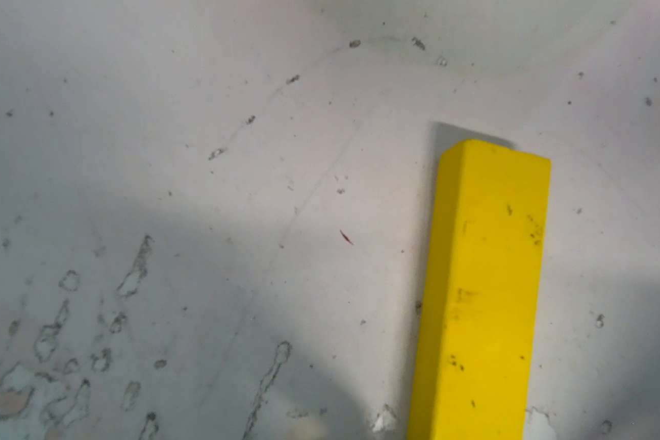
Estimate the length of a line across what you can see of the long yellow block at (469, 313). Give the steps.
Actual size: about 3.2 cm
Opposite edges: (422, 308), (534, 321)
Size in the image = sqrt((534 - 422)^2 + (321 - 308)^2) = 113 px
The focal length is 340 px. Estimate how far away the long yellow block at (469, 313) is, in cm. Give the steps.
Distance = focal length * actual size / size in the image = 340 * 3.2 / 113 = 9.6 cm
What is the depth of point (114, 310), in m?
0.09
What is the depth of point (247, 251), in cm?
9.6
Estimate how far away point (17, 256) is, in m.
0.09
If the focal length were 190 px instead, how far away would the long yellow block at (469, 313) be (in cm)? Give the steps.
Distance = focal length * actual size / size in the image = 190 * 3.2 / 113 = 5.4 cm
